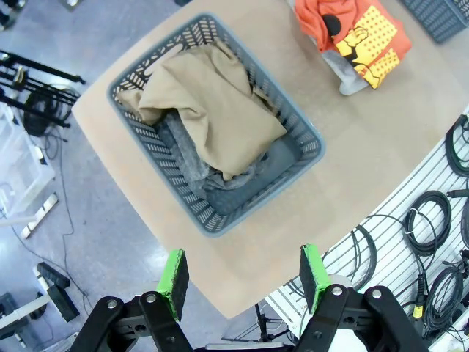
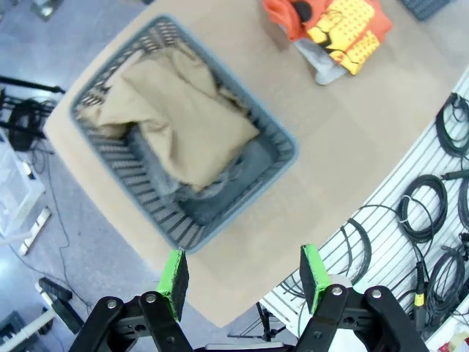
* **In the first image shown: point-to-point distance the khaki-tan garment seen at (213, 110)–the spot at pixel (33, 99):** 6.0 feet.
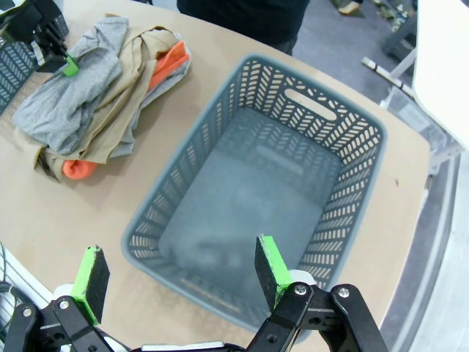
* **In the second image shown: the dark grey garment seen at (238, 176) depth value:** 1.5 feet.
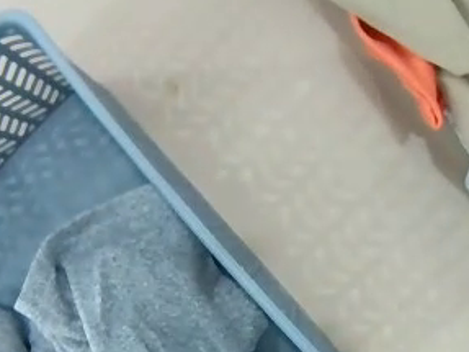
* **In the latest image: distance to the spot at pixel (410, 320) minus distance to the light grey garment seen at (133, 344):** 0.2 feet.
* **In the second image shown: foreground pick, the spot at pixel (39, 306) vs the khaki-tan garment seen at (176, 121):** The khaki-tan garment seen at (176, 121).
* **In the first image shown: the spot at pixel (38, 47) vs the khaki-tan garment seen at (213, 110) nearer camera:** The khaki-tan garment seen at (213, 110).
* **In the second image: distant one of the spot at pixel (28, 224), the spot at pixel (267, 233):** The spot at pixel (28, 224).
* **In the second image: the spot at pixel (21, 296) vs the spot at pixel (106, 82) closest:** The spot at pixel (106, 82).
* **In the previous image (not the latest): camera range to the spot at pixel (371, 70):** 5.4 feet.
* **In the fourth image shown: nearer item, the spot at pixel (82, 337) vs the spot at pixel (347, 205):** The spot at pixel (82, 337).
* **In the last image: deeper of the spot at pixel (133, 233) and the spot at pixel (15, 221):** The spot at pixel (15, 221).
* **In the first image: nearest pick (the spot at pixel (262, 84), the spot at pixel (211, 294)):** The spot at pixel (262, 84).
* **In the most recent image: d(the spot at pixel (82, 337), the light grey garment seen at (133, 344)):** 0.1 feet.
